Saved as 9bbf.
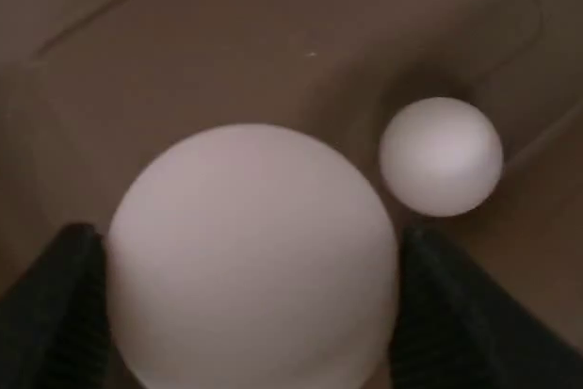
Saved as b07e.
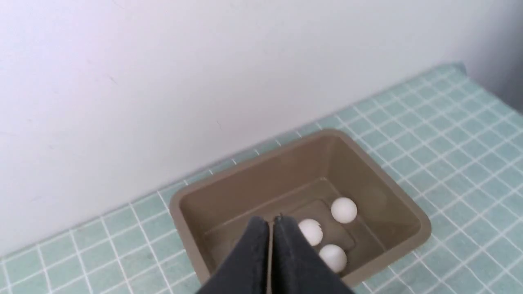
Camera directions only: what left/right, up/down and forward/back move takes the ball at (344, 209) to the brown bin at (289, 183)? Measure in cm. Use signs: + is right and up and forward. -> (-8.5, 3.9, 3.4)
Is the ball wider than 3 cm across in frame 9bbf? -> Yes
